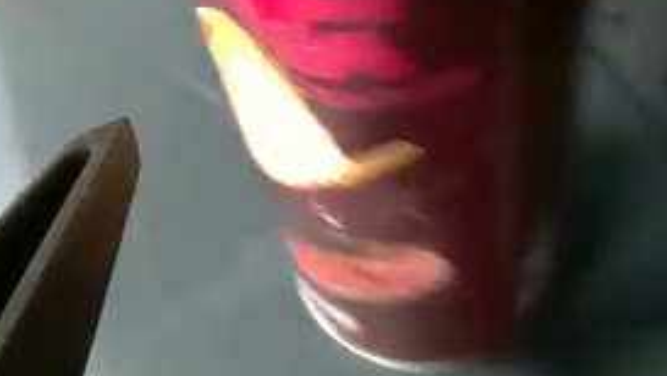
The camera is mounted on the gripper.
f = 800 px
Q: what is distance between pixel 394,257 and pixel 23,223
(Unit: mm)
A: ~68 millimeters
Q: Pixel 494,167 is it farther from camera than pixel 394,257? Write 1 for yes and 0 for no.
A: 0
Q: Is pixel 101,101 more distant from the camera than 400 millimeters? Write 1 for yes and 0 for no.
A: 0
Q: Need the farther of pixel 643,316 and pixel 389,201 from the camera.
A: pixel 643,316
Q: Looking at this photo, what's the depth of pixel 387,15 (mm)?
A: ~94 millimeters
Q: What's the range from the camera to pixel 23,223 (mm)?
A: ~100 millimeters
